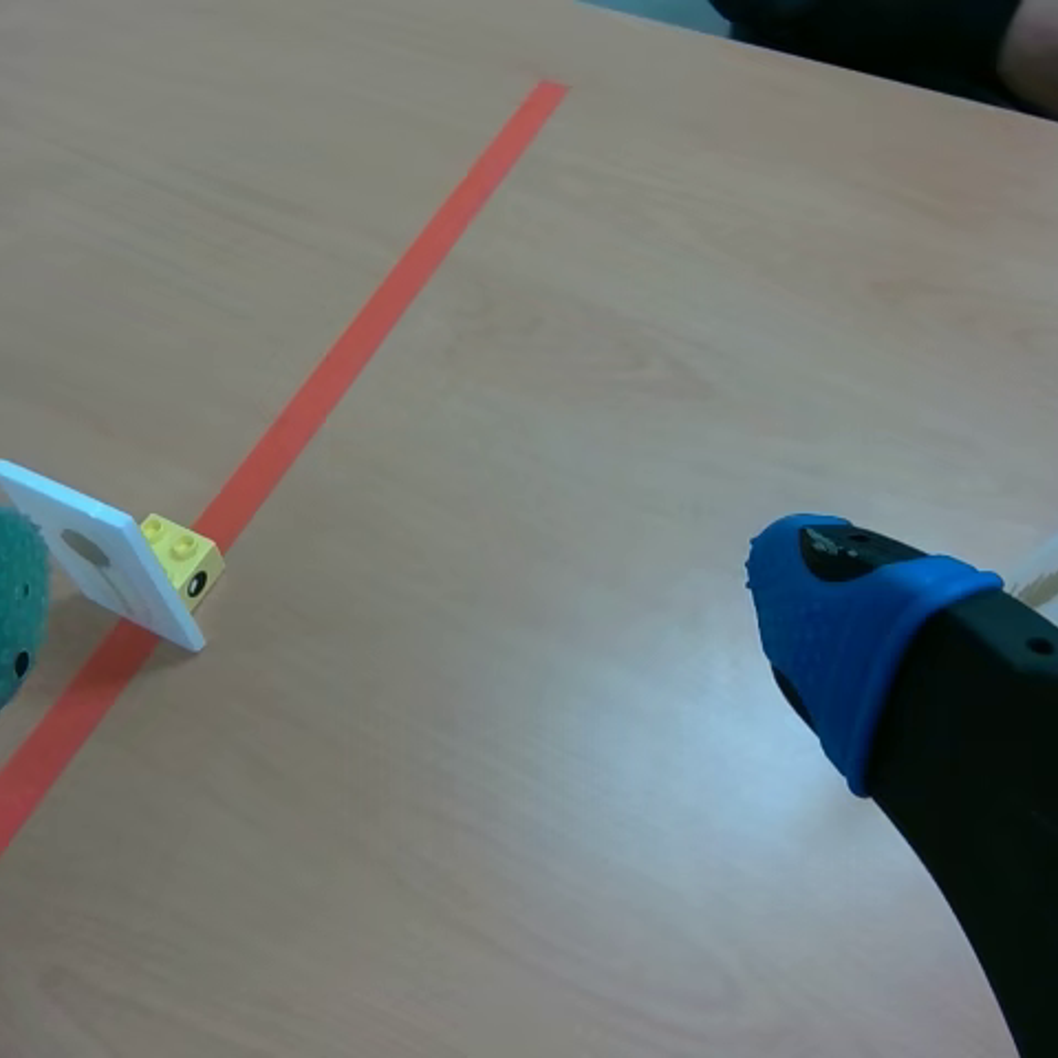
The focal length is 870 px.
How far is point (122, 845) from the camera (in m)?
0.303
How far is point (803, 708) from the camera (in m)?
0.104
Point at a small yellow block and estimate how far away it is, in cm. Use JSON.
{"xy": [190, 560], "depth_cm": 34.0}
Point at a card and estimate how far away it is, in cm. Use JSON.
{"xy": [98, 541], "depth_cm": 28.5}
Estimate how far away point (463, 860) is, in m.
0.304
